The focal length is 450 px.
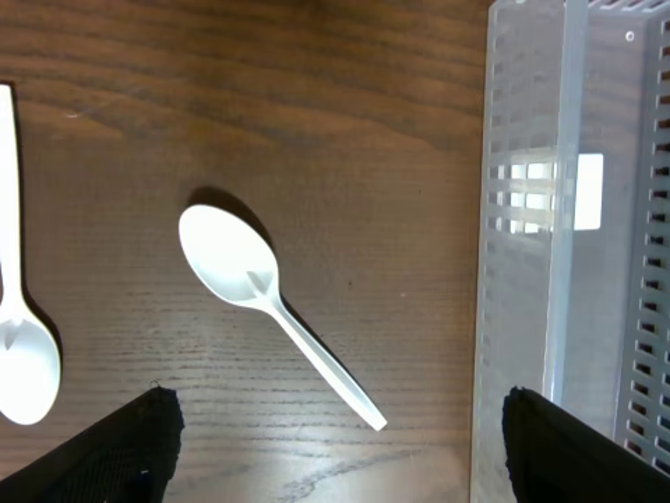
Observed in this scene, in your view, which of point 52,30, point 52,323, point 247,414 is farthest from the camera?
point 247,414

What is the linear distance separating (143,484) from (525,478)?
0.07 meters

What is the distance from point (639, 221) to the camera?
28.0cm

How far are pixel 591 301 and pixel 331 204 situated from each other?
17.8cm

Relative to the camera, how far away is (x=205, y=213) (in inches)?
9.00

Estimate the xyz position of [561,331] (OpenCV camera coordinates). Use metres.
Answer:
(0.098, 0.035, 0.195)

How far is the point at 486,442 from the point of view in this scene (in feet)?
0.89

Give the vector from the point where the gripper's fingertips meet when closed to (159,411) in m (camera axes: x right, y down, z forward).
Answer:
(-0.035, -0.002, -0.004)

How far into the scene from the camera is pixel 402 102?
249mm

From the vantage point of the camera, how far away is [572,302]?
284mm

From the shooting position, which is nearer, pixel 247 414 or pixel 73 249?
pixel 73 249

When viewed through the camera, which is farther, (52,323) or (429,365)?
(429,365)

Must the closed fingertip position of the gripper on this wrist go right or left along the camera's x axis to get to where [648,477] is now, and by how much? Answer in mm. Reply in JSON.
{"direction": "right", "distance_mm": 42}

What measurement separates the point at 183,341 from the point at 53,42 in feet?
0.53

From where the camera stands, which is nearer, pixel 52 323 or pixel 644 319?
pixel 52 323

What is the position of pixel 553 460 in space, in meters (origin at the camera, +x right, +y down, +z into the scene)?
(0.037, 0.035, 0.075)

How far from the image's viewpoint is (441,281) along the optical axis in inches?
10.55

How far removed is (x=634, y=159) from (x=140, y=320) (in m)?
0.30

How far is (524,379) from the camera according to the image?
0.22 metres

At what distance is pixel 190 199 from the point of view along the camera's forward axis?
0.24 m

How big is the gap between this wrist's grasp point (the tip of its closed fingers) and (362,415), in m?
0.19

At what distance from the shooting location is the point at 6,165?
8.56 inches

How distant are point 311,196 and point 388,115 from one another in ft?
0.20

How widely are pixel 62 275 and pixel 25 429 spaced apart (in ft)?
0.28

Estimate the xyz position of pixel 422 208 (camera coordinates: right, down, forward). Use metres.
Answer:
(0.050, -0.024, 0.259)

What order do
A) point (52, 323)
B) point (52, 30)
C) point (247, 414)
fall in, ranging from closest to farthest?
point (52, 30), point (52, 323), point (247, 414)

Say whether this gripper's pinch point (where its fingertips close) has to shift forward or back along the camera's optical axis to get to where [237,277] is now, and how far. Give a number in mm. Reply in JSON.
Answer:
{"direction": "forward", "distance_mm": 143}
